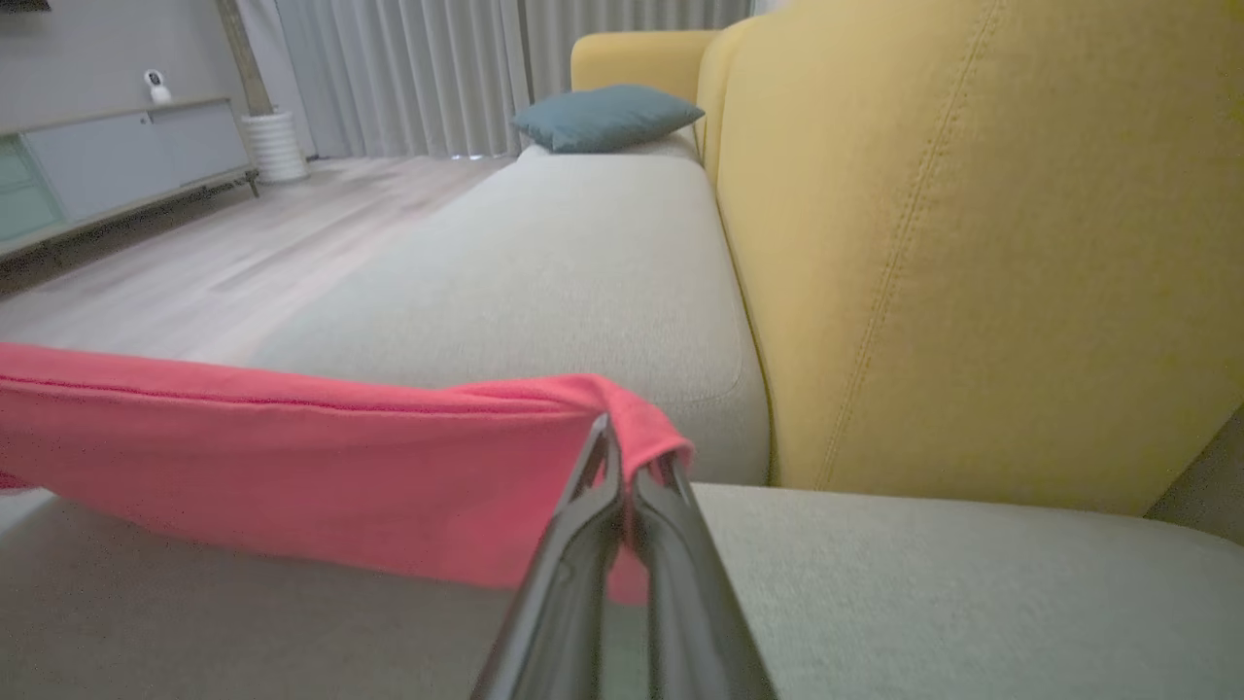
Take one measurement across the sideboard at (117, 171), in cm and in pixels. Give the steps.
Physical size ≈ 37.6 cm
Edge pixels: (104, 115), (128, 214)
Apparent size = √((128 - 104)² + (214 - 115)²) = 102 px
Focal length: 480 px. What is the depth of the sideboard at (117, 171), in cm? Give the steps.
Distance from the camera = focal length × physical size / apparent size = 480 × 37.6 / 102 = 176.9 cm
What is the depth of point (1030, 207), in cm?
25.4
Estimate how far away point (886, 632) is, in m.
0.212
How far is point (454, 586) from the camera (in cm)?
23.1
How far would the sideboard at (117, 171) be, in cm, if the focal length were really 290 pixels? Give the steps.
Distance from the camera = focal length × physical size / apparent size = 290 × 37.6 / 102 = 106.9 cm
